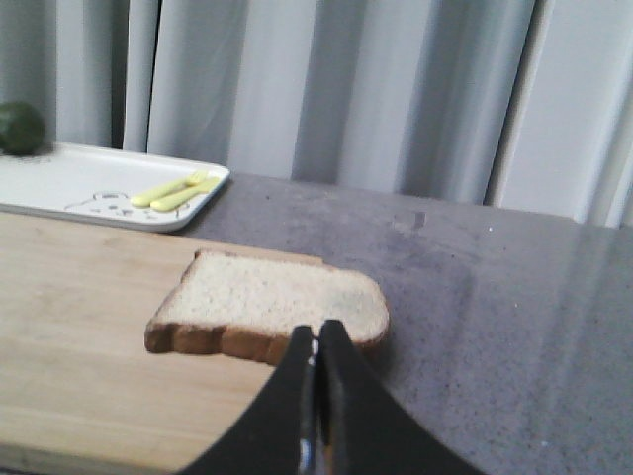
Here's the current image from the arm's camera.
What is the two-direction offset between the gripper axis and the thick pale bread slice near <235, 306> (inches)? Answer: 2.0 in left and 3.1 in down
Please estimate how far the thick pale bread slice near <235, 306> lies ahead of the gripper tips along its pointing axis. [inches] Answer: 6.4 in
